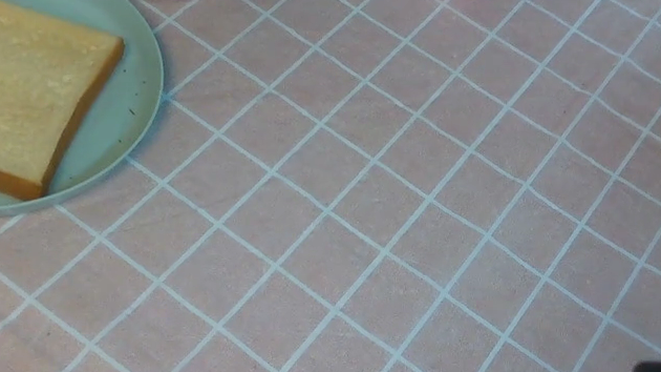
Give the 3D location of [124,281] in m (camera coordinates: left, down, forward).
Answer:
(0.114, 0.052, 0.520)

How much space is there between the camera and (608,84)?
71.0 cm

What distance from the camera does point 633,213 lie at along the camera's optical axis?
637 mm

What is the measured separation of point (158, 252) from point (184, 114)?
110 mm

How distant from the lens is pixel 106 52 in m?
0.570

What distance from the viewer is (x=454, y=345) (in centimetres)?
54.2

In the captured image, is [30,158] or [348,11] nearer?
[30,158]

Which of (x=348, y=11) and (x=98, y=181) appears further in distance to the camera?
(x=348, y=11)

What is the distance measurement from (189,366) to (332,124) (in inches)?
8.07

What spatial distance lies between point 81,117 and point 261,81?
13.5 cm

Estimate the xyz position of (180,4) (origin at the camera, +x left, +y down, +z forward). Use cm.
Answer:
(10.5, -12.8, 66.8)

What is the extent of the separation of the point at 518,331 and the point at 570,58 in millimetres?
255

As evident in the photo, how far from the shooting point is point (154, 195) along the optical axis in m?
0.561

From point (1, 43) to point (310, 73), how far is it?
20.5cm

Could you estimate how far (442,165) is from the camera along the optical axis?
62.8cm

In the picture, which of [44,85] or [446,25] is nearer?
[44,85]

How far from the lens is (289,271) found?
548 mm

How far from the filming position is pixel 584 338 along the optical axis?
56.4 centimetres

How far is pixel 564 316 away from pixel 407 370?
0.112 m

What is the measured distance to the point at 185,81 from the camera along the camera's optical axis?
62.5cm

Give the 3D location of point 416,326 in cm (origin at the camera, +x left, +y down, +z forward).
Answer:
(-4.9, 8.1, 54.4)
